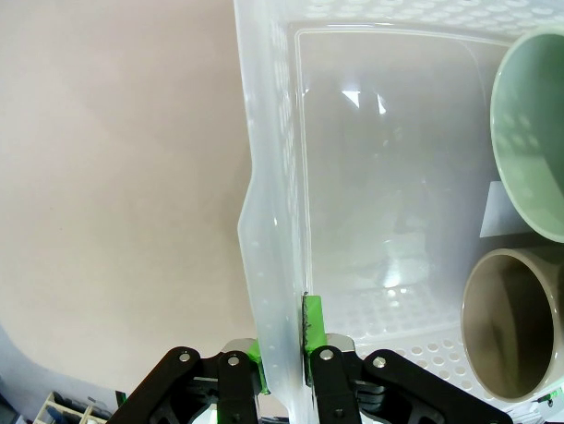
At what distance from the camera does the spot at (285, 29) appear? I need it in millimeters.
About 147 mm.

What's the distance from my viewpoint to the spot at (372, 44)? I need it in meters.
Looks like 0.15 m.

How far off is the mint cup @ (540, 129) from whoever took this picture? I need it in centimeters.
I'd estimate 14 cm.

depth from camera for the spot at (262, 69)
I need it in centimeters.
Estimated at 8 cm.

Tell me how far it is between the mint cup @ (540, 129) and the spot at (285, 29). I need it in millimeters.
I'd say 149 mm.

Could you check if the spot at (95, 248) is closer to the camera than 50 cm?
yes

